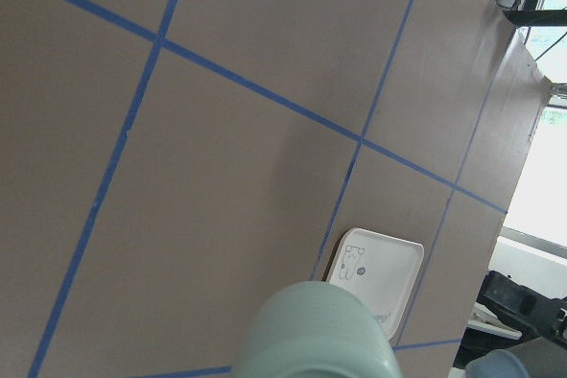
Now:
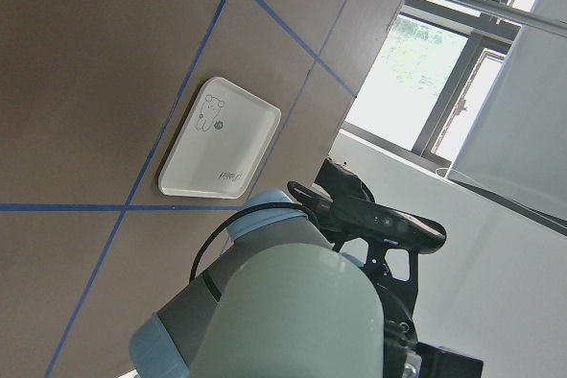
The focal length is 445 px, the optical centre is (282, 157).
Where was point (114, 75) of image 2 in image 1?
[264, 247]
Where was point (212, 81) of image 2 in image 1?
[350, 233]
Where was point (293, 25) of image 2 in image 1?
[423, 164]
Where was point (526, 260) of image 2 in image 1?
out of view
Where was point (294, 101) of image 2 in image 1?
[436, 232]
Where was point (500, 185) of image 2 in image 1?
out of view
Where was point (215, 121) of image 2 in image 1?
[357, 268]
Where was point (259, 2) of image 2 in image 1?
[386, 154]
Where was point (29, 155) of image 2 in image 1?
[199, 328]
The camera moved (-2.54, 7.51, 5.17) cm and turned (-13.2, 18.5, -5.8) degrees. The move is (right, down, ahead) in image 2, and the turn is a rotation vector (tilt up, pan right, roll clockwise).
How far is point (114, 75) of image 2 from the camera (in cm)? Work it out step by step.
In image 1: (264, 247)
Lens distortion: small
With the camera's turn undone = (264, 247) rotated by (13.2, -18.5, 5.8) degrees = (110, 135)
Parallax in y = 135 - 75 = 60 px
Pixels from centre = 135 - 157 = -22 px
Depth = (focal length × move down - pixels from centre × move ahead) / parallax = (445 × 7.51 - (-22) × 5.17) / 60 = (3341.95 - (-113.74)) / 60 = 3455.69 / 60 = 57.6 cm
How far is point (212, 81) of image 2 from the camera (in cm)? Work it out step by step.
In image 1: (350, 233)
Lens distortion: small
With the camera's turn undone = (350, 233) rotated by (13.2, -18.5, 5.8) degrees = (202, 128)
Parallax in y = 128 - 81 = 47 px
Pixels from centre = 128 - 157 = -29 px
Depth = (focal length × move down - pixels from centre × move ahead) / parallax = (445 × 7.51 - (-29) × 5.17) / 47 = (3341.95 - (-149.93)) / 47 = 3491.88 / 47 = 74.3 cm
